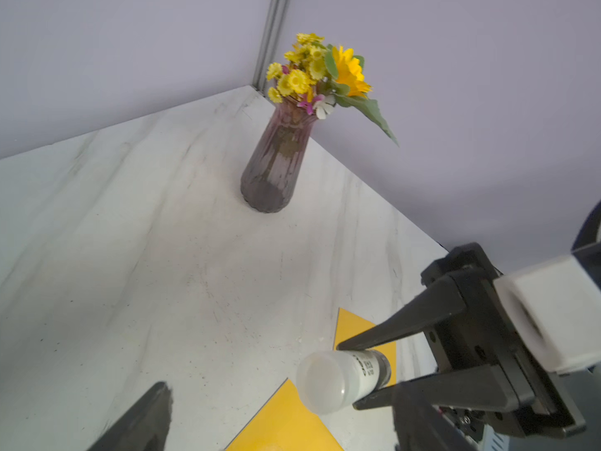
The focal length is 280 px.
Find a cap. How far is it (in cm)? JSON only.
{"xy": [322, 382], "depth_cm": 13.2}
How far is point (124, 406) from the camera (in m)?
0.311
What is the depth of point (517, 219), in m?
0.603
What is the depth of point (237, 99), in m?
0.716
